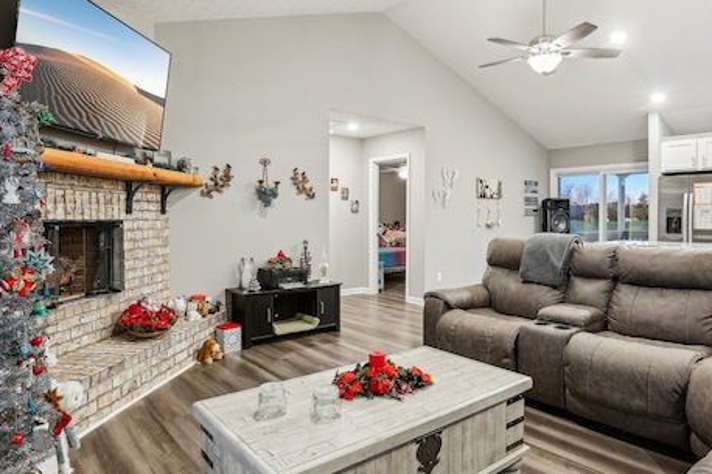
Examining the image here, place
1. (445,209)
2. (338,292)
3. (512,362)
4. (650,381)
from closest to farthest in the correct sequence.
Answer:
(650,381)
(512,362)
(338,292)
(445,209)

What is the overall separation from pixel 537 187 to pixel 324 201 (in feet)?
14.1

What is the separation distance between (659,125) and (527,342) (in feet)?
16.0

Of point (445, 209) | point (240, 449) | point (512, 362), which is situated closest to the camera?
point (240, 449)

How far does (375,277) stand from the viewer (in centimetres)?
731

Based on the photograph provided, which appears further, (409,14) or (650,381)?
(409,14)

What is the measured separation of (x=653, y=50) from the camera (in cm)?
494

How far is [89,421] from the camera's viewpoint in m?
2.84

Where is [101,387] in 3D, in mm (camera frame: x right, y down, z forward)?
(-1503, 896, 2949)

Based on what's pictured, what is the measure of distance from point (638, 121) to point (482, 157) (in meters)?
2.25

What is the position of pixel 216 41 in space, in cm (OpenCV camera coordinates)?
(-133, -191, 459)

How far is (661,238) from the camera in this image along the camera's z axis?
19.4ft

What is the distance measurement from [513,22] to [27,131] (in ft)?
16.2

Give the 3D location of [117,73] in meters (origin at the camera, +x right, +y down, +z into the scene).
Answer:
(-1.69, -1.17, 3.44)

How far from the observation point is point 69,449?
2.54 meters

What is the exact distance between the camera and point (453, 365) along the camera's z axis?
242 centimetres

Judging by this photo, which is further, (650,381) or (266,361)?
(266,361)

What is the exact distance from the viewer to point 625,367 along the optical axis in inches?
96.1

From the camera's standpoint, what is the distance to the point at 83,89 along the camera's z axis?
313 centimetres

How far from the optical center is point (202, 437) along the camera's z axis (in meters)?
1.95

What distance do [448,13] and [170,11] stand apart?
3.07 metres

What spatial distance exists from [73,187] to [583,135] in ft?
22.6

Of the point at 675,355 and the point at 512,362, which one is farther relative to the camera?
the point at 512,362
